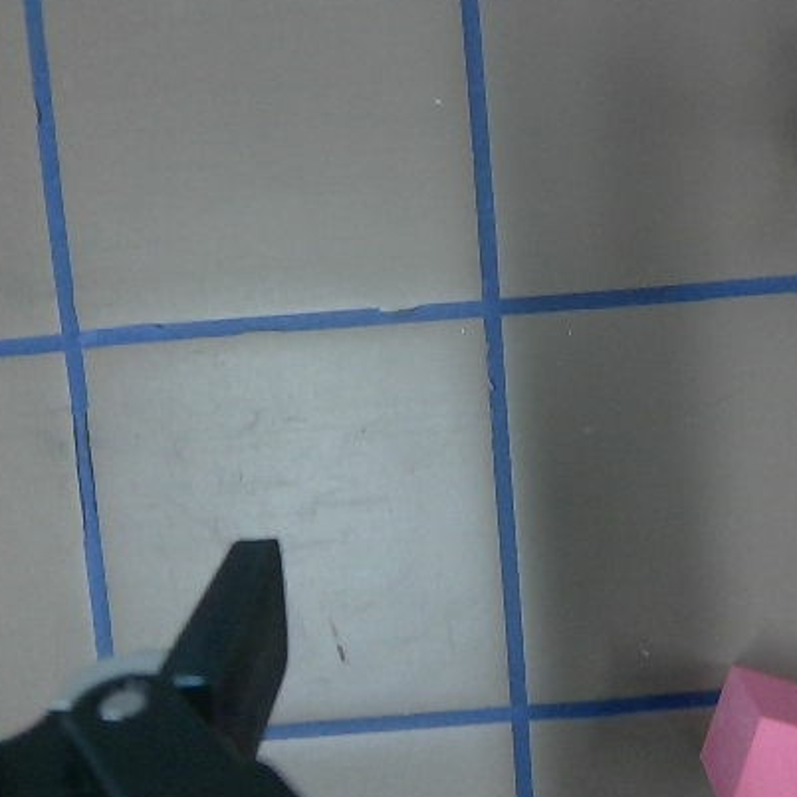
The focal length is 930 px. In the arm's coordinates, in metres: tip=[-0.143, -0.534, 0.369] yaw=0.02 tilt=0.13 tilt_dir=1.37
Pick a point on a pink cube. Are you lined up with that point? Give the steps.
Pink cube: pixel (784, 750)
Where the gripper would land: (510, 352)
Error right in the image ≈ 0.138 m
Error up in the image ≈ -0.206 m
Image right, in the arm's axes = (cos(yaw), sin(yaw)) = (cos(0.02), sin(0.02)) = (1.000, 0.020)
Image up, in the arm's axes = (-sin(yaw), cos(yaw)) = (-0.020, 1.000)
Move = error right · image right + error up · image up = 0.138 · (1.000, 0.020) + (-0.206) · (-0.020, 1.000) = (0.142, -0.203) m
Goal = tip + move = (-0.143, -0.534) + (0.142, -0.203) = (-0.001, -0.737) m
Length of the move = √(0.142² + (-0.203)²) = 0.248 m
Lined up (within 0.02 m)? 0.248 ≥ 0.02, so no
